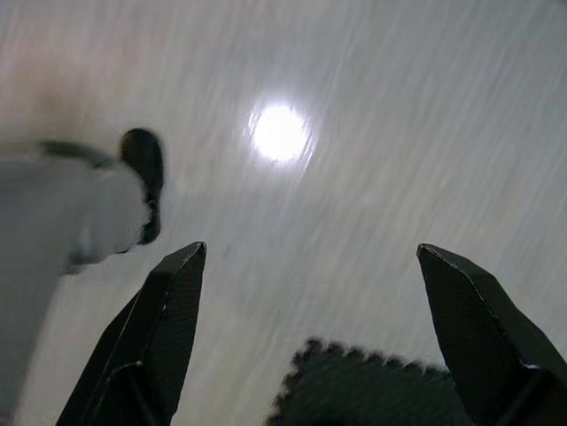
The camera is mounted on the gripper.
the spot at (348, 122) distance to camera	62.7 centimeters
the spot at (371, 272)/the spot at (221, 54) farther from lens	the spot at (371, 272)
the spot at (404, 203) z-depth	67.8 centimeters
sensor-to-spot at (415, 74) distance	62.6 centimeters
